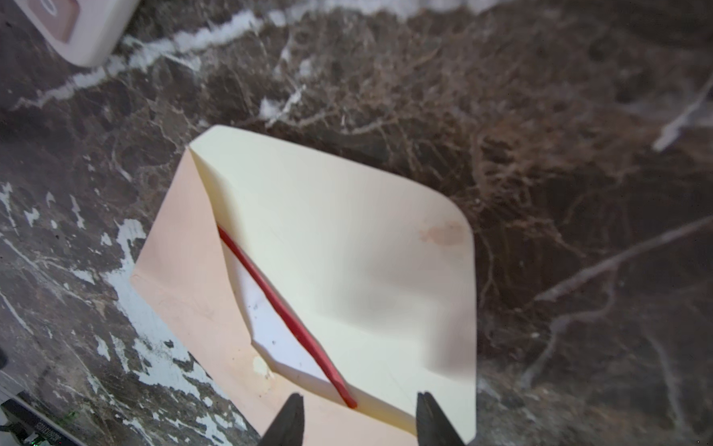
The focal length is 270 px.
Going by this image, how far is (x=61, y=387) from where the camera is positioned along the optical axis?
0.932 feet

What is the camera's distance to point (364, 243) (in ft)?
0.32

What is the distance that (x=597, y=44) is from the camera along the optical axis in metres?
0.06

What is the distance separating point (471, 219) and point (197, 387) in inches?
7.94

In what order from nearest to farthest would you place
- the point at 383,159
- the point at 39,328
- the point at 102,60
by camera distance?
the point at 383,159 → the point at 102,60 → the point at 39,328

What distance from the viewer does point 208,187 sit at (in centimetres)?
11.1

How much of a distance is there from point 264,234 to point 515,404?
0.12 meters

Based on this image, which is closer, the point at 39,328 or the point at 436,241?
the point at 436,241

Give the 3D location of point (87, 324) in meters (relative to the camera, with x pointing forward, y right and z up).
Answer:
(0.210, -0.210, -0.074)

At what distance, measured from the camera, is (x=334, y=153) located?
0.09 metres

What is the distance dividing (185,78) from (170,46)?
1.1 cm

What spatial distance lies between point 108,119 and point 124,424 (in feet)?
0.93

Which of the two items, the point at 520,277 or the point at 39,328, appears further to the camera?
the point at 39,328

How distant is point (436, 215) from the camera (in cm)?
8.6

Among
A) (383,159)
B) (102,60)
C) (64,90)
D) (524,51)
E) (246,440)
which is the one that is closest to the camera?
(524,51)

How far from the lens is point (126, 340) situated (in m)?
0.20

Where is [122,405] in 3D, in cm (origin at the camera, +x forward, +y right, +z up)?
(24.1, -21.2, -15.4)

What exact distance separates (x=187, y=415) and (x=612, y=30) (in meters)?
0.29

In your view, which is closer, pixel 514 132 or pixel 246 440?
pixel 514 132

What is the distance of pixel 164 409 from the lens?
8.33 inches

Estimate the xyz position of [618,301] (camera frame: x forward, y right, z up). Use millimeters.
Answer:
(77, 76, -21)

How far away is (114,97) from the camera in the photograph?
0.12 m

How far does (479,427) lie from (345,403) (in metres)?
0.06
